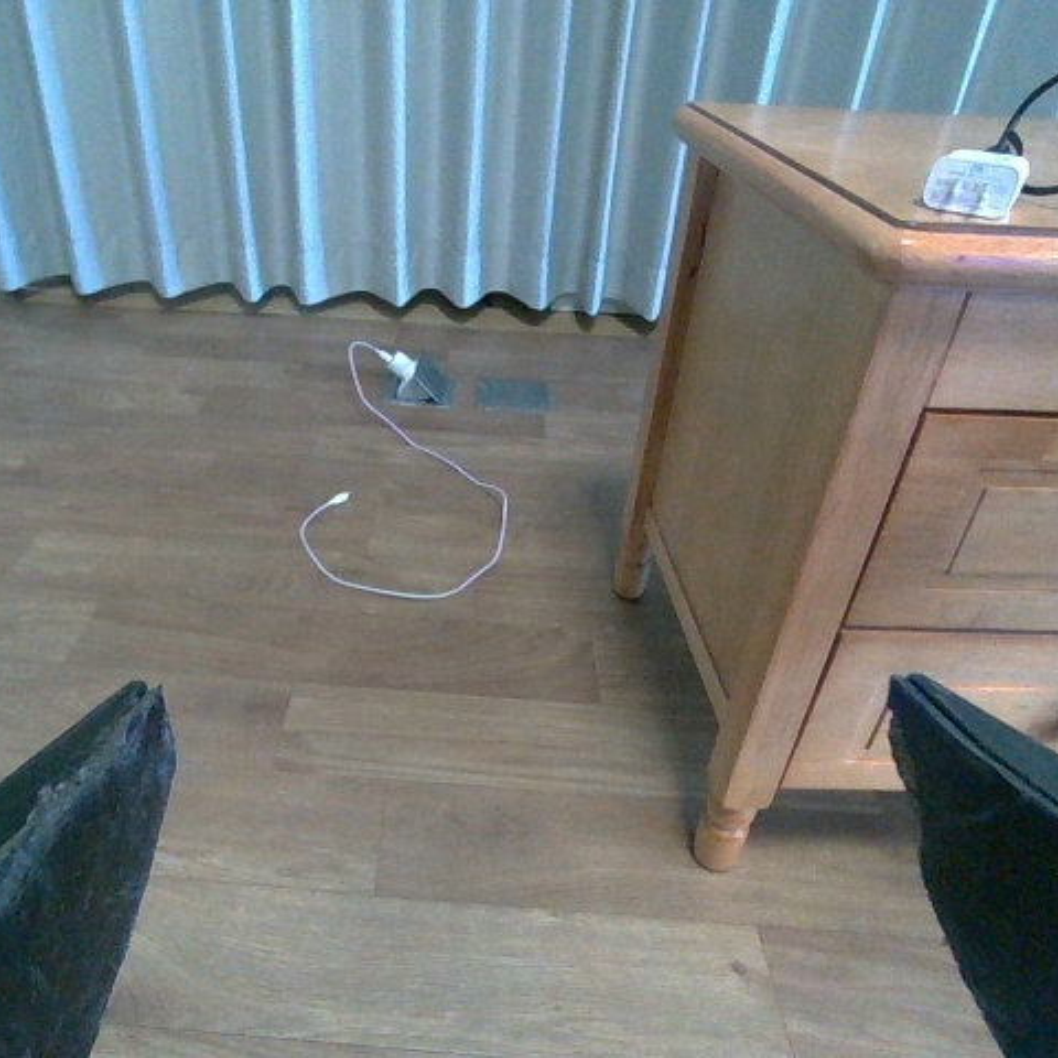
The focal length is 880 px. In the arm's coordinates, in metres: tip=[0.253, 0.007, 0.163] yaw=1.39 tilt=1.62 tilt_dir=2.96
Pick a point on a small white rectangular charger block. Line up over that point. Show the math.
Small white rectangular charger block: at (977, 186)
Where the gripper would land: below the image
Gap right in the image: about 0.249 m
Gap up in the image: about 0.364 m
Image right, in the arm's axes = (cos(yaw), sin(yaw)) = (cos(1.39), sin(1.39)) = (0.180, 0.984)
Image up, in the arm's axes = (-sin(yaw), cos(yaw)) = (-0.984, 0.180)
Move = gap right * image right + gap up * image up = 0.249 * (0.180, 0.984) + 0.364 * (-0.984, 0.180) = (-0.313, 0.311) m
Target = tip + move = (0.253, 0.007) + (-0.313, 0.311) = (-0.060, 0.318) m
Distance to move = sqrt((-0.313)^2 + 0.311^2) = 0.441 m
Lined up before moving (within 0.02 m)? 0.441 >= 0.02, so no
